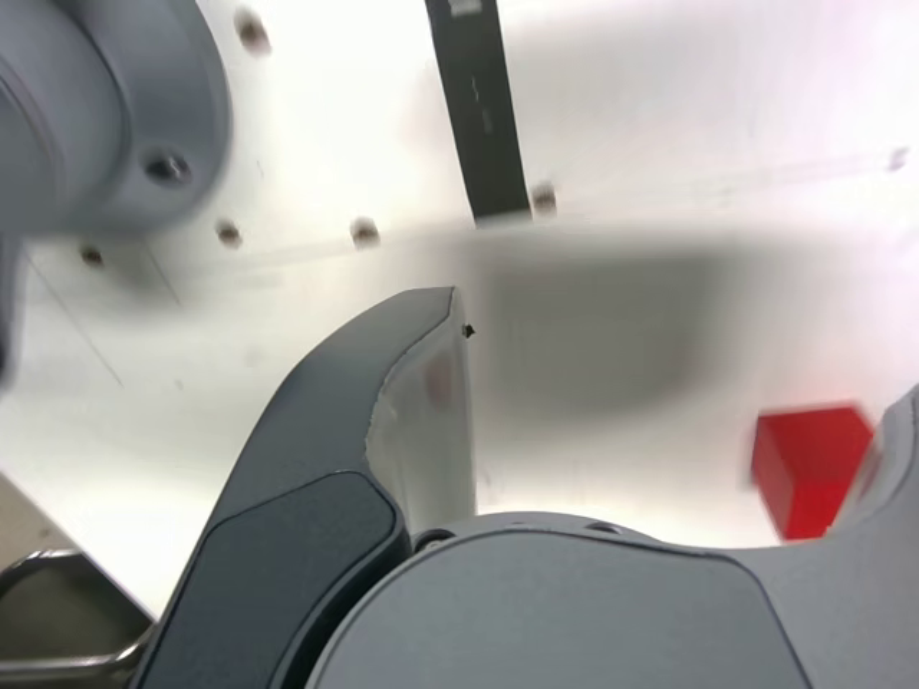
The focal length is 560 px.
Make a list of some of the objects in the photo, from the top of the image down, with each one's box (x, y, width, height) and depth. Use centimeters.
1. black strip: [425, 0, 105, 218], 16.2 cm
2. red cube: [752, 406, 120, 134], 21.8 cm

